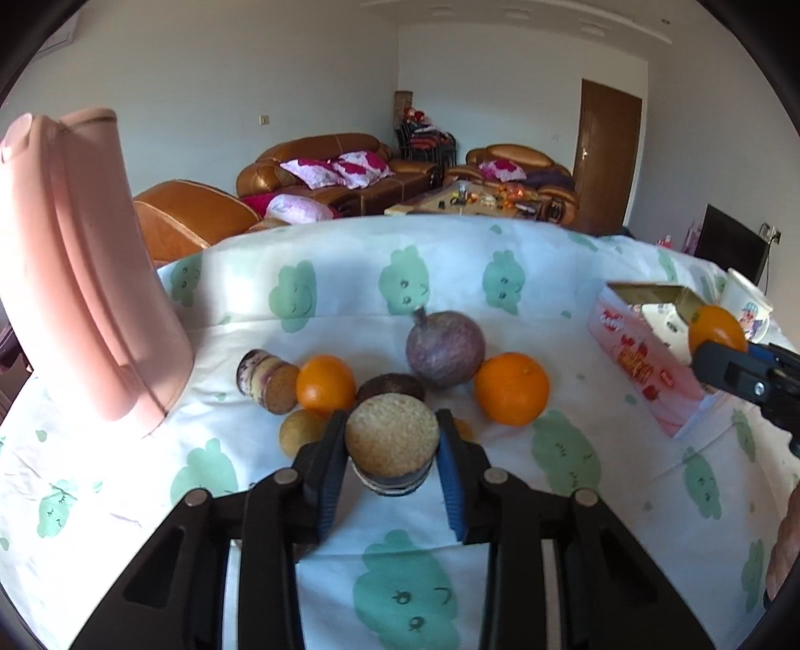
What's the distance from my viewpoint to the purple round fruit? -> About 0.170 meters.
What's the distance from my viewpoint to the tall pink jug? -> About 0.137 meters.
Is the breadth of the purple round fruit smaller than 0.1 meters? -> Yes.
